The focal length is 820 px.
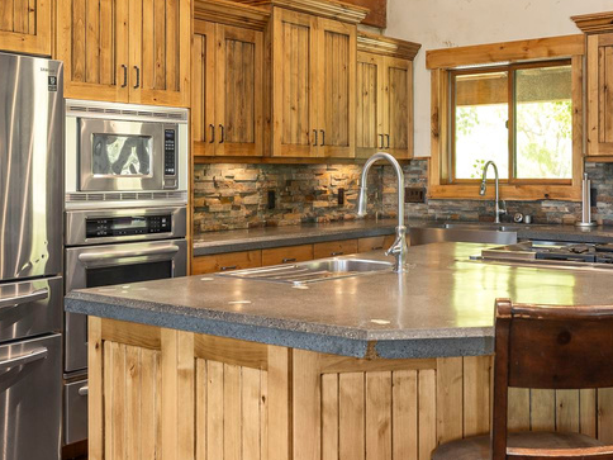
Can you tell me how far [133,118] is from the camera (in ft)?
13.6

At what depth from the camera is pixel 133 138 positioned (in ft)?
13.6

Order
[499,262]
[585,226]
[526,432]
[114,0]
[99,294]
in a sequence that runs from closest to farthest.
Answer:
[526,432], [99,294], [499,262], [114,0], [585,226]

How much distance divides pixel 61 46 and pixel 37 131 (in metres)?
0.44

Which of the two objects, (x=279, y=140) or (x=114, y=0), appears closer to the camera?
(x=114, y=0)

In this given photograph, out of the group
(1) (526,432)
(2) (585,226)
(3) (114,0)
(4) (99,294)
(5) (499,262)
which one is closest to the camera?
(1) (526,432)

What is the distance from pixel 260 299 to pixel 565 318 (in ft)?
3.26

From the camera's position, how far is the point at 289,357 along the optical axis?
81.8 inches

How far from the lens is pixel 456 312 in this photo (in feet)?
6.77

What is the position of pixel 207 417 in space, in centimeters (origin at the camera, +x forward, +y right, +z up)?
(230, -26, -50)

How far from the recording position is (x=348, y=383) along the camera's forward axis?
82.9 inches

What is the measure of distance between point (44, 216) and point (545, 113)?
3674mm

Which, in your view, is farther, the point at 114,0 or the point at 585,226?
the point at 585,226

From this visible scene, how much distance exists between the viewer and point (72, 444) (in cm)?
404

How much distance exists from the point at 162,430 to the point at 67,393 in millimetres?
1691

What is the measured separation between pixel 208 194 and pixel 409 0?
7.90ft

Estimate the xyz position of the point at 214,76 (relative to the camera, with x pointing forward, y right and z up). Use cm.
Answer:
(513, -56, 95)

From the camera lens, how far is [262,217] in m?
5.94

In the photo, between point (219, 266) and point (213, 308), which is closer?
point (213, 308)

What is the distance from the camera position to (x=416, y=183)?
21.7 ft

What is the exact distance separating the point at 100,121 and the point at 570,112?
11.0ft

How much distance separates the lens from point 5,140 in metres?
3.59

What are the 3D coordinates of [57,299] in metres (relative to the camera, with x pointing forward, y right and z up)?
(3.87, -1.10, -0.30)
